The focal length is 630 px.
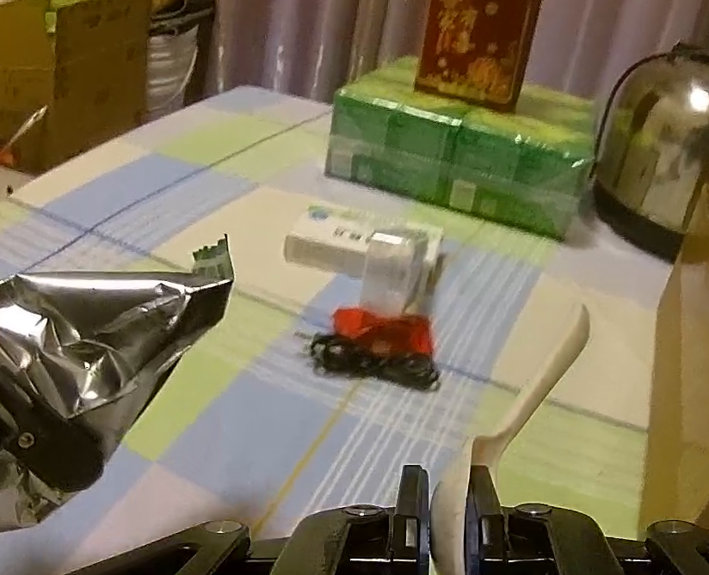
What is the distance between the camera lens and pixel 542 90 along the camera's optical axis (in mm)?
749

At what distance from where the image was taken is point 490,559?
0.088 m

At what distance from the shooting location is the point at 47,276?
0.625 ft

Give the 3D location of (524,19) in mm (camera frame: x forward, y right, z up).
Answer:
(575, 158, 264)

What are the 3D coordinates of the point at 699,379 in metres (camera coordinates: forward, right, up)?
(0.292, 0.174, -0.046)

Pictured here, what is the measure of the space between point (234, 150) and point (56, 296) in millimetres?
542

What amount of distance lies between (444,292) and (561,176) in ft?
0.581

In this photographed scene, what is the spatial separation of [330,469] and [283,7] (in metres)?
1.551

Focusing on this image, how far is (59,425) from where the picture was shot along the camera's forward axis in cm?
17.6

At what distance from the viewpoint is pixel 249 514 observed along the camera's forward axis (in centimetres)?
30.8

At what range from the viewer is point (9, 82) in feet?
3.796

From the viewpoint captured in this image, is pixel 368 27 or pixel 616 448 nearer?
pixel 616 448

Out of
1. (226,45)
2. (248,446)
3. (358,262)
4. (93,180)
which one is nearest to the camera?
(248,446)

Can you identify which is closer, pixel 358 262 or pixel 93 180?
pixel 358 262

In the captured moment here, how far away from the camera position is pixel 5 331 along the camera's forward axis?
0.590ft

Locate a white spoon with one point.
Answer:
[514, 412]

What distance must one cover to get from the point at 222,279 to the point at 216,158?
0.521 m

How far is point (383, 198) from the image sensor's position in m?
0.642
